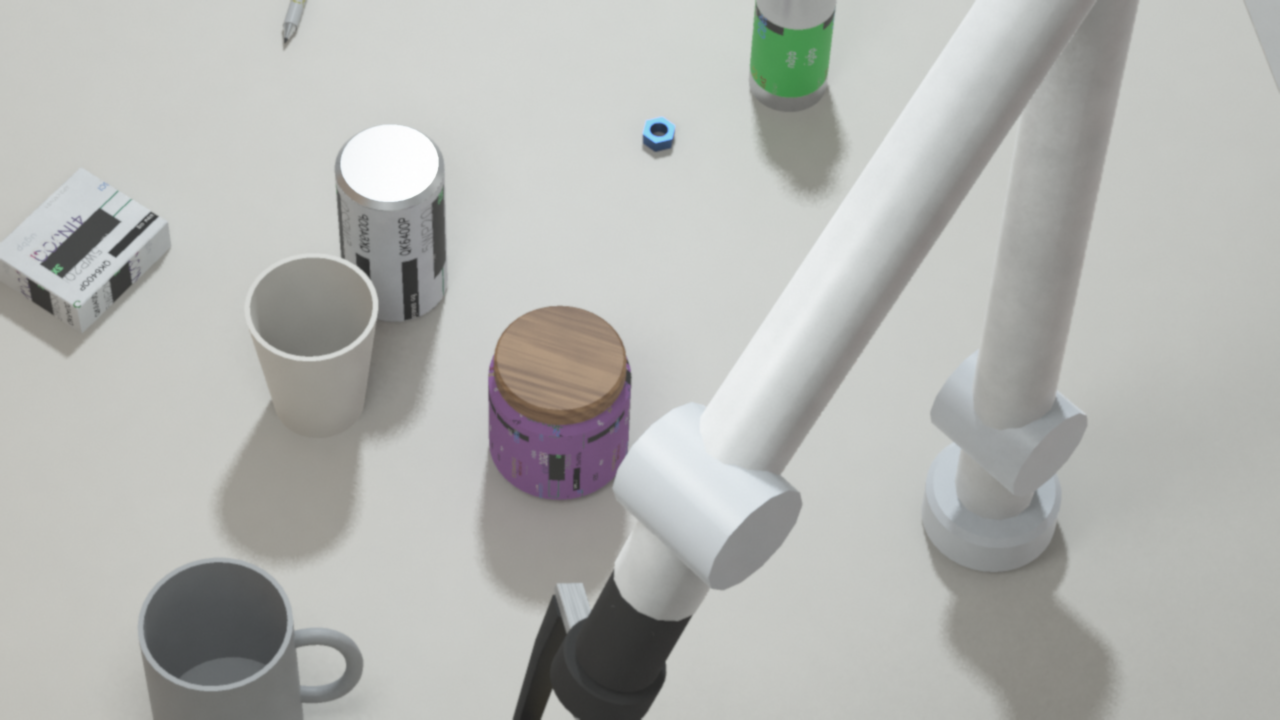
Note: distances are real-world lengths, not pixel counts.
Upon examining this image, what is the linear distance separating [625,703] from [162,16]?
2.466 feet

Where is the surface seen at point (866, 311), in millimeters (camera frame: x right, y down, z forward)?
(106, -23, 1592)

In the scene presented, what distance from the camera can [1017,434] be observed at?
75.82 inches

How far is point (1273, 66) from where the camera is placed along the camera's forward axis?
306.1 cm

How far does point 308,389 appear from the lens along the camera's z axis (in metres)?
2.013

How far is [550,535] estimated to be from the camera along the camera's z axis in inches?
80.04

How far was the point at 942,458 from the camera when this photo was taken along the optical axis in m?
2.031

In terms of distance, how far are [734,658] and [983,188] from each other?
0.390 metres

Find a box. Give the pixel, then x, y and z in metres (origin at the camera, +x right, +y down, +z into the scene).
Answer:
[82, 249], at (-0.347, -0.069, 2.111)

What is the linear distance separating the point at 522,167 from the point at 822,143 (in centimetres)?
19.6

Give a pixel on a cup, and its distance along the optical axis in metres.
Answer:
(314,325), 2.068 metres

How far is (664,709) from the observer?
6.454 ft

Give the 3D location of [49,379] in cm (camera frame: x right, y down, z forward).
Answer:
(-36.3, 1.2, 208.7)

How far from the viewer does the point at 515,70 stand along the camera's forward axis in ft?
7.349

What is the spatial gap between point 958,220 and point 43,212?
22.85 inches

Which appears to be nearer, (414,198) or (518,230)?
(414,198)

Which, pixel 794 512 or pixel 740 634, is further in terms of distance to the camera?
pixel 740 634

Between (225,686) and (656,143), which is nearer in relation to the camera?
(225,686)

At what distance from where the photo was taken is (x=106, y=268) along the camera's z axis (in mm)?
2104
